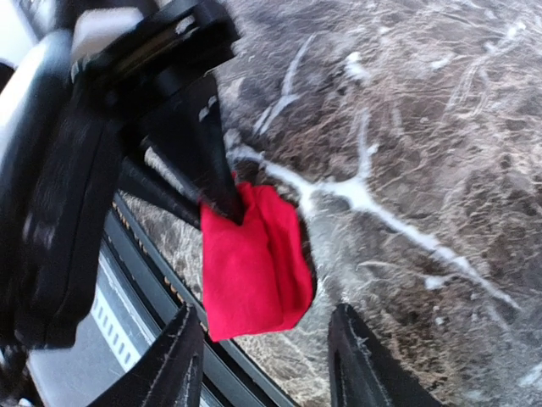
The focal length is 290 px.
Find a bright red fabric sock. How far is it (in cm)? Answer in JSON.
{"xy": [257, 273], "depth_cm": 13.2}
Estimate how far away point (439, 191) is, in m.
0.116
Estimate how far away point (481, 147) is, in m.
0.106
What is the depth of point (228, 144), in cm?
17.8
